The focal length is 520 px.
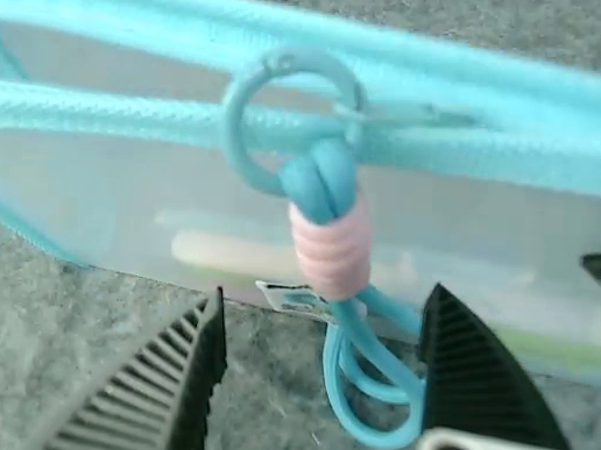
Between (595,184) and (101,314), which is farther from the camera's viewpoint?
(101,314)

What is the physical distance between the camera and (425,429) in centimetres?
8.0

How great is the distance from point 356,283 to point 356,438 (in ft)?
0.305

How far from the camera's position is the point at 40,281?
21.2 centimetres

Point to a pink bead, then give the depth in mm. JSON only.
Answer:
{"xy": [326, 243], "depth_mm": 93}

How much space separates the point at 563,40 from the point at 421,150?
0.691 feet

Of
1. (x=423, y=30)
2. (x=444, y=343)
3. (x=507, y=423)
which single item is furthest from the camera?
(x=423, y=30)

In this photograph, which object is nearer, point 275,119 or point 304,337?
point 275,119

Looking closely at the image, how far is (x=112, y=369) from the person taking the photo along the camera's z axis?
9.2 centimetres

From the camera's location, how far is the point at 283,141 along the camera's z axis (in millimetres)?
87

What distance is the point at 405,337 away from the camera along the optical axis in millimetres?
187

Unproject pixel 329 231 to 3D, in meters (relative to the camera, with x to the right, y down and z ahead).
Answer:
(0.005, 0.001, 0.091)

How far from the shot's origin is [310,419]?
182mm

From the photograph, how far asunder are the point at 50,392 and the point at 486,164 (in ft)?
0.574

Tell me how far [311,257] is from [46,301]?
0.154 meters

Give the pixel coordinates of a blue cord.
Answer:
[370, 391]

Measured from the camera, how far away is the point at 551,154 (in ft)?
0.281

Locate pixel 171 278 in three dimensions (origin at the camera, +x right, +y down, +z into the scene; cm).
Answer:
(-4.9, 2.1, 20.0)

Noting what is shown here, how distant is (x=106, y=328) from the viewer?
20.1 centimetres
